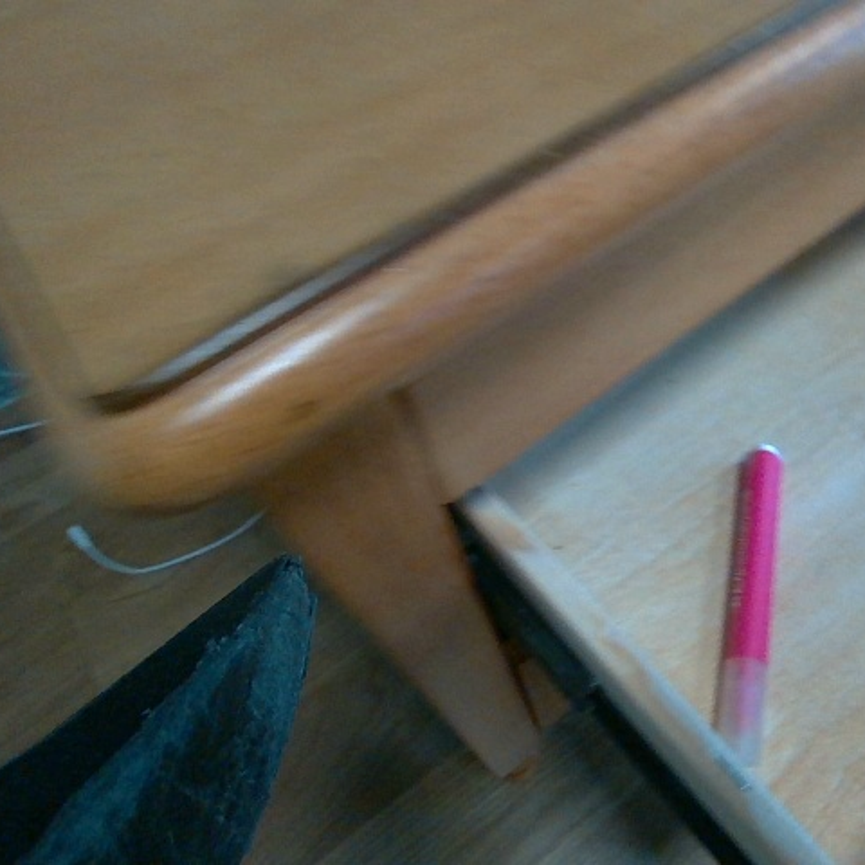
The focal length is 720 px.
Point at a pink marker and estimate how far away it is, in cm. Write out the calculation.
Location: (737, 712)
Edges: (729, 602), (772, 606)
Apparent size = sqrt((772 - 729)**2 + (606 - 602)**2) = 43 px
Physical size ~ 1.6 cm
Depth = focal length * physical size / apparent size = 720 * 1.6 / 43 = 26.8 cm
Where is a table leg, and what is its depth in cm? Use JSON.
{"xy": [357, 509], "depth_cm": 16.4}
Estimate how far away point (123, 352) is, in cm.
11.9
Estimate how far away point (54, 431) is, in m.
0.12
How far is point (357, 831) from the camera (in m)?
0.55
